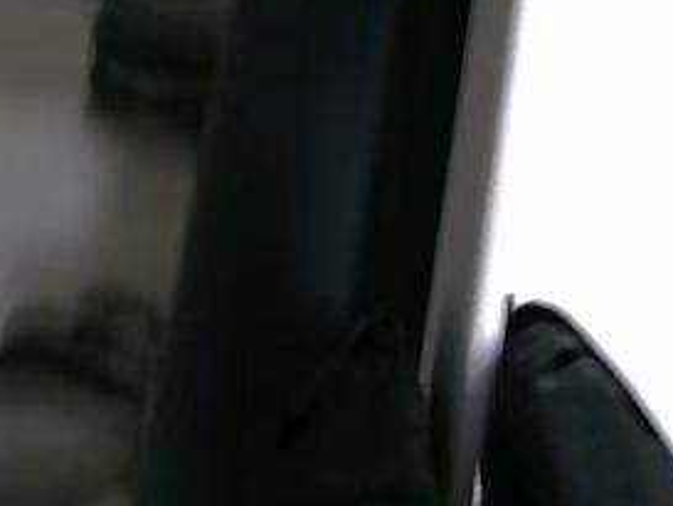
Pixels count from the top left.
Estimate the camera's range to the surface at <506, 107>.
9.0 cm
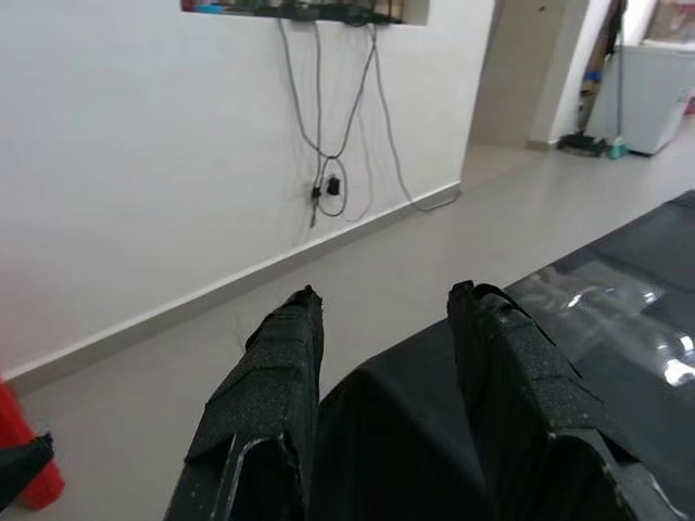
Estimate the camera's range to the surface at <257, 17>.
112.5 cm
